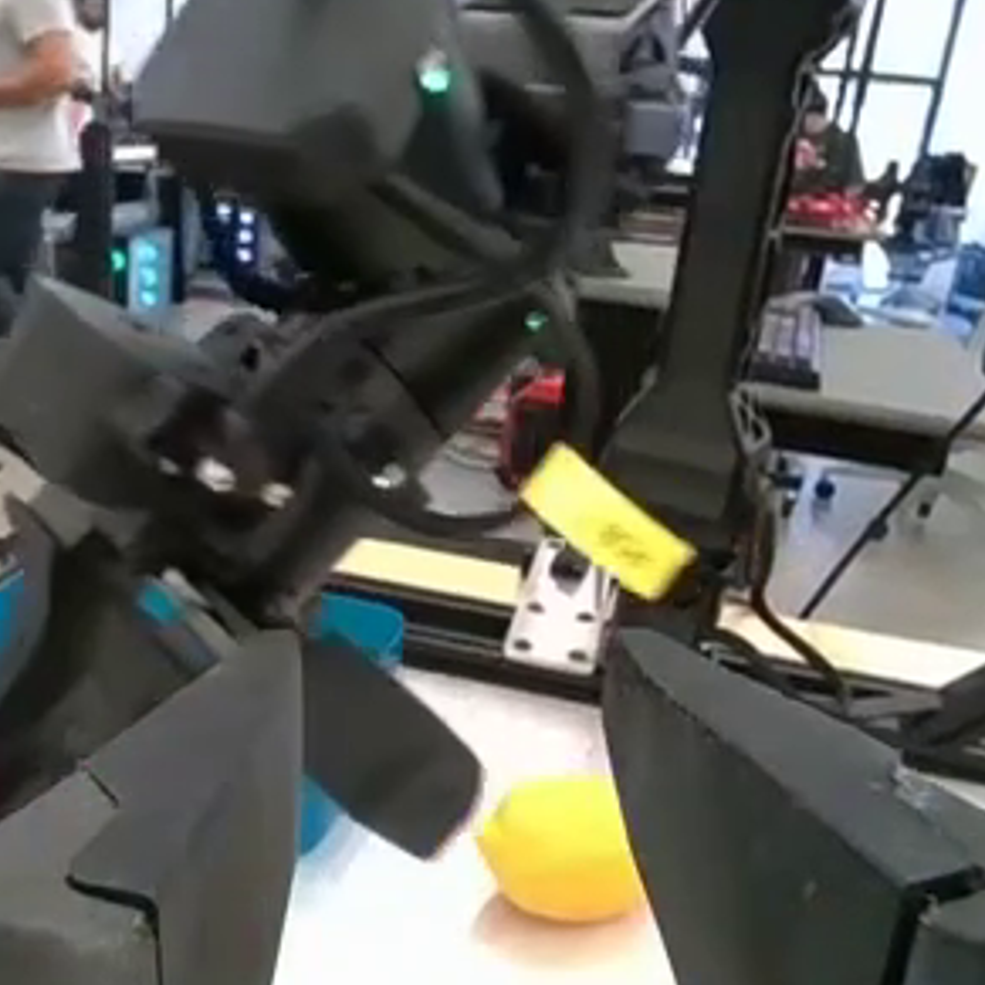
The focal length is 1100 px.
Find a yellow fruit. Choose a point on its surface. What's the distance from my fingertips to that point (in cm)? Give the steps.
Where the fingertips would meet: at (459, 699), depth: about 11.0 cm
Yellow fruit: at (556, 830), depth: about 41.9 cm
Forward = object depth - fingertip depth = 41.9 - 11.0 = 30.9 cm
Right of the fingertips: about 6.6 cm
Down from the fingertips: about 10.4 cm
Straight-line distance = sqrt(forward^2 + right^2 + down^2) = sqrt(30.9^2 + 6.6^2 + 10.4^2) = 33.3 cm
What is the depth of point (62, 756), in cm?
26.7
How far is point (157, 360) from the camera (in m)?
0.238
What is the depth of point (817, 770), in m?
0.075
